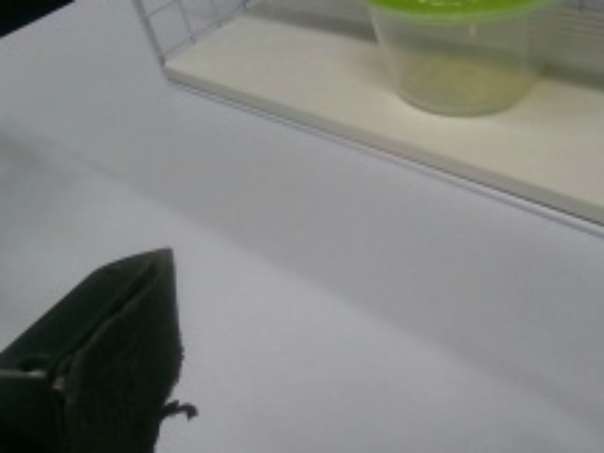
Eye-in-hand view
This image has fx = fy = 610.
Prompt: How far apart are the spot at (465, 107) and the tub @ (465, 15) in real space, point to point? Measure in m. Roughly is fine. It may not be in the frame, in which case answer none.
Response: 0.06

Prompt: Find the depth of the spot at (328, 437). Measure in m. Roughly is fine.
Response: 0.20

